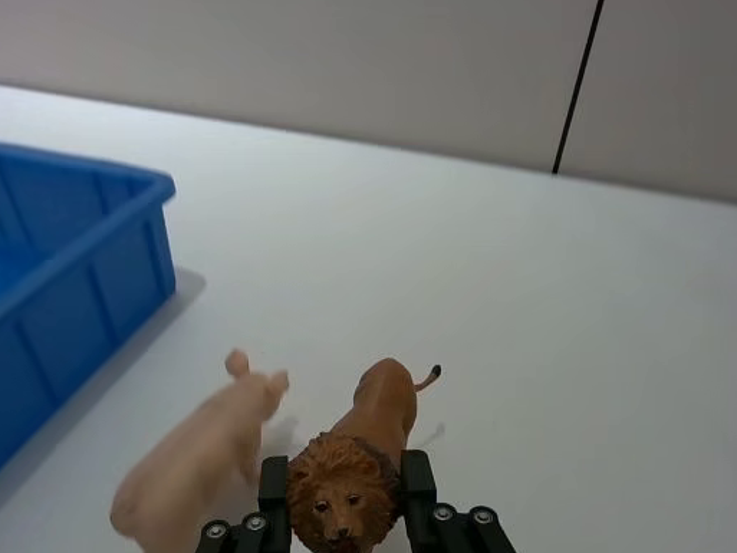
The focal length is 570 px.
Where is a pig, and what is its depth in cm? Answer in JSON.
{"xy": [194, 464], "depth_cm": 19.9}
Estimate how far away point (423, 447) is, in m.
0.259
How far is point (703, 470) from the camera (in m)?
0.247
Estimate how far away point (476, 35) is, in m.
0.431
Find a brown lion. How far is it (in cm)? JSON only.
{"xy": [378, 402], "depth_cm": 18.2}
